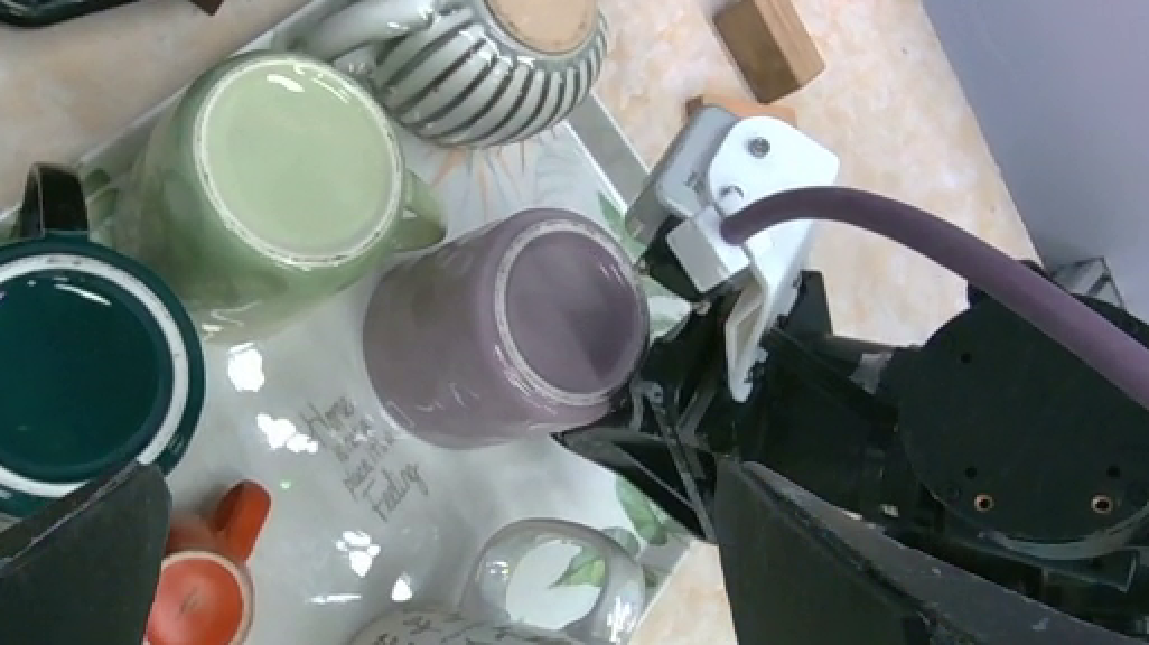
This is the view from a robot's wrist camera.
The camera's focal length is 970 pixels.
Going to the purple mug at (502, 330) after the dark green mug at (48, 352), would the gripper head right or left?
right
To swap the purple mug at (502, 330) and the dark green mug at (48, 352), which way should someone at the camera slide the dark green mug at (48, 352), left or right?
right
